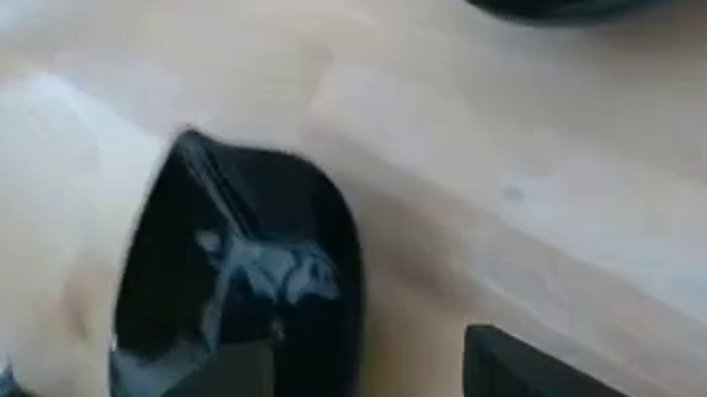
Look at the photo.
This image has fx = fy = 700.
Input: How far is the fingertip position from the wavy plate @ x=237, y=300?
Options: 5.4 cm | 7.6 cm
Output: 5.4 cm
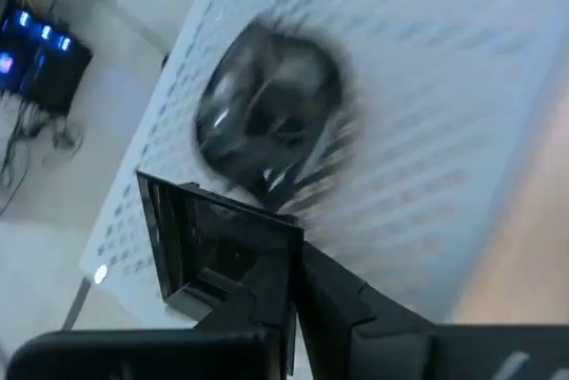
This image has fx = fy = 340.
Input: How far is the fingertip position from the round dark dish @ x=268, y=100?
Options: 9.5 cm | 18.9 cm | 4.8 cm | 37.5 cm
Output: 9.5 cm
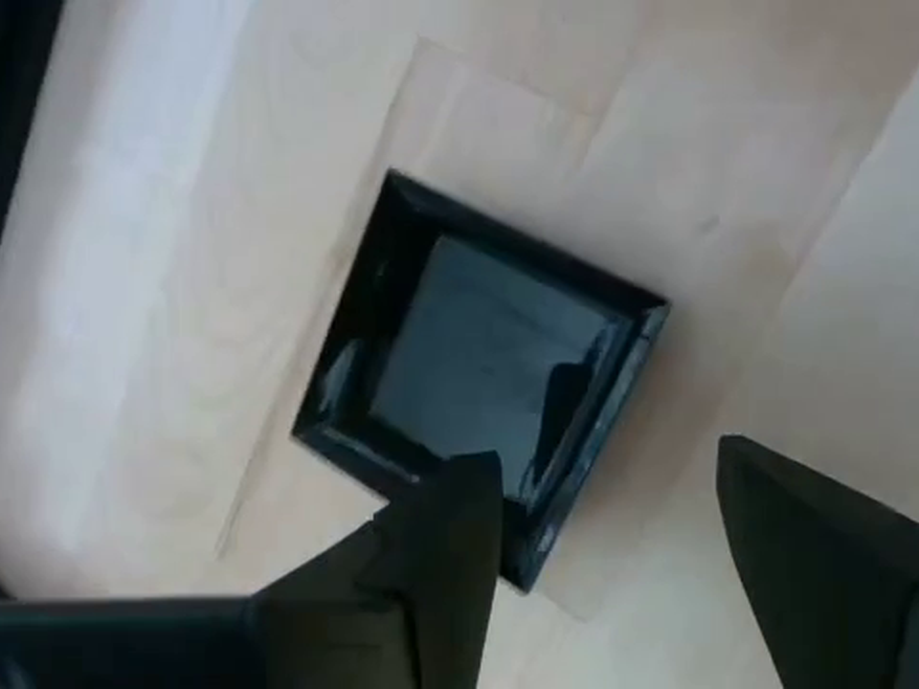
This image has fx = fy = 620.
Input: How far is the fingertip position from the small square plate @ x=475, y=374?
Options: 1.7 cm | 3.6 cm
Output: 3.6 cm
